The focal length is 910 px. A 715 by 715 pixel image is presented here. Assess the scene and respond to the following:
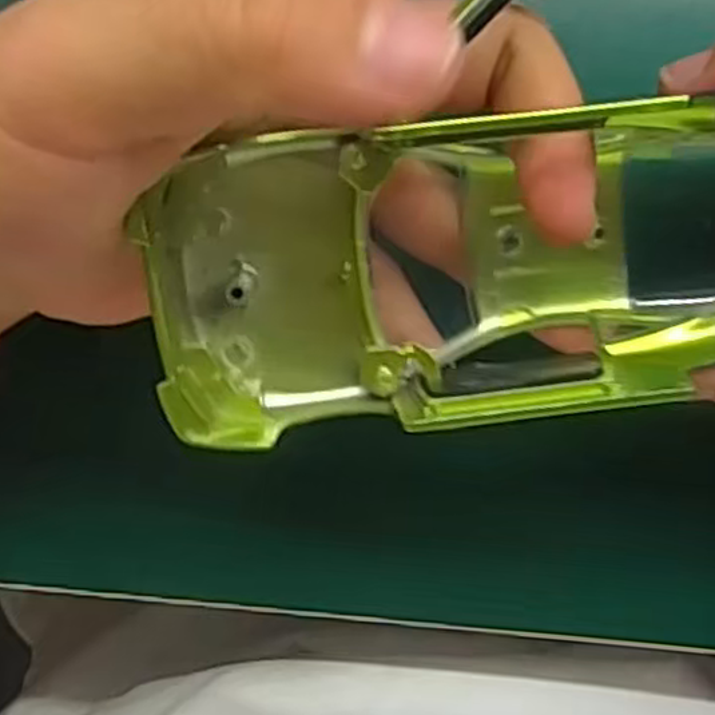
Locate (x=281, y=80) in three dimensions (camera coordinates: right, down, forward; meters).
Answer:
(-0.009, -0.034, 0.114)

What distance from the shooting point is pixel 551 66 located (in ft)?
0.556

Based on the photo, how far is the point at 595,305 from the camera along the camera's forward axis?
18.7 centimetres

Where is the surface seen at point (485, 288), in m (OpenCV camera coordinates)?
(0.027, -0.014, 0.187)

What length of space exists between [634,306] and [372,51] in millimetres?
94

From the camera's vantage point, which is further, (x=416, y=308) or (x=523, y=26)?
(x=416, y=308)

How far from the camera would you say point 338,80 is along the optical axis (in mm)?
114

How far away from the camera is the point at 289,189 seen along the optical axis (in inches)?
6.95

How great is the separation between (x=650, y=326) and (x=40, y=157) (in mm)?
117

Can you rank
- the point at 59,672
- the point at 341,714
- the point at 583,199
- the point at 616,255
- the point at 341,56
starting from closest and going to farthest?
1. the point at 341,56
2. the point at 583,199
3. the point at 616,255
4. the point at 341,714
5. the point at 59,672

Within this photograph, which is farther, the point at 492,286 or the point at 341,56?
the point at 492,286

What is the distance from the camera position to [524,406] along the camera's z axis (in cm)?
16.2

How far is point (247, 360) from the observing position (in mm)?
174

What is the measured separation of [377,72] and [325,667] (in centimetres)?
21.0

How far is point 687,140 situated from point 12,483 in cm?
23.1

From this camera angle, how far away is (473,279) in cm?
18.7

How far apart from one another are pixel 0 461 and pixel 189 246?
0.540ft

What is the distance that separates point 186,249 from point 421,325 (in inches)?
1.99

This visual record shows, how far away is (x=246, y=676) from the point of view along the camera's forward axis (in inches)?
10.76

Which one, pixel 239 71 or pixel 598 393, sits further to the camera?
pixel 598 393

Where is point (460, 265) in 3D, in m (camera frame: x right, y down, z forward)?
(0.022, -0.019, 0.188)

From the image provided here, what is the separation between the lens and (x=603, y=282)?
18.7 centimetres

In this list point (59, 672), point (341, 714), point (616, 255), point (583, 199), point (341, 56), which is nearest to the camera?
point (341, 56)
